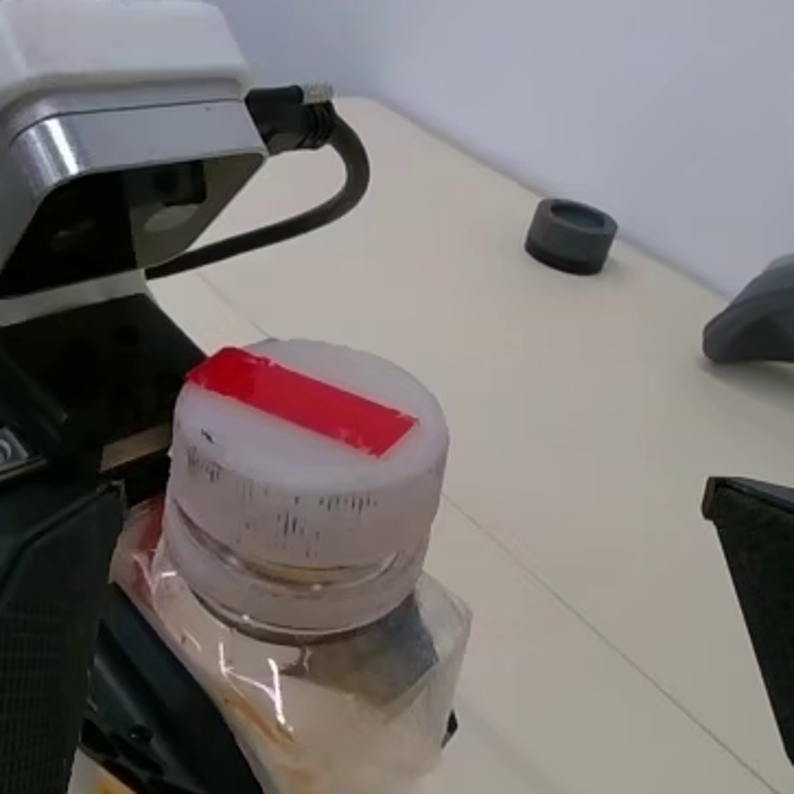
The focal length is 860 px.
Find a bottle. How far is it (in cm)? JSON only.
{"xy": [276, 567], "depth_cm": 11.3}
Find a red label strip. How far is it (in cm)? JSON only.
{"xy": [237, 372], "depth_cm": 12.6}
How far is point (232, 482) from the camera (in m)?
0.11
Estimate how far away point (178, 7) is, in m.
0.14
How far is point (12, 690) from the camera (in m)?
0.07
